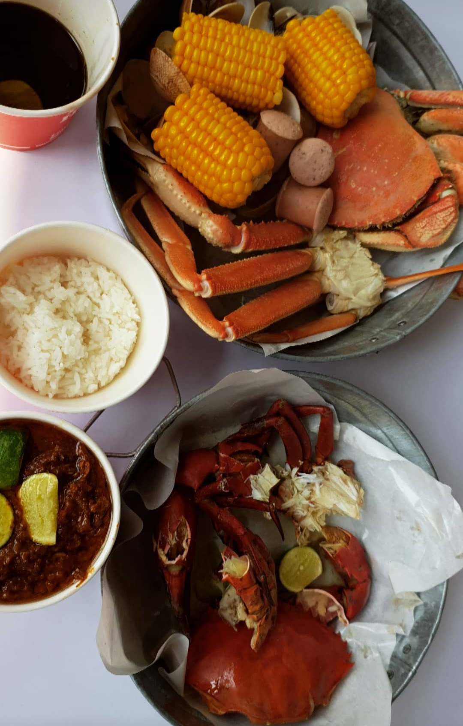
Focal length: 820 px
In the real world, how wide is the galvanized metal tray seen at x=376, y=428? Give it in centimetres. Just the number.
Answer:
24.8
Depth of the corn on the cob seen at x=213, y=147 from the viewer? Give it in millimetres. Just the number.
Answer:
494
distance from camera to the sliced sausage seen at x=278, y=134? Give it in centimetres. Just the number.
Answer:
50.9
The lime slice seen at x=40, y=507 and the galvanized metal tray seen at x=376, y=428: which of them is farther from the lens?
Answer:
galvanized metal tray
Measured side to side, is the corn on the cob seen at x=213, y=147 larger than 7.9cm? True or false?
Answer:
false
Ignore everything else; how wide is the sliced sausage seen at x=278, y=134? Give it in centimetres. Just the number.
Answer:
2.4
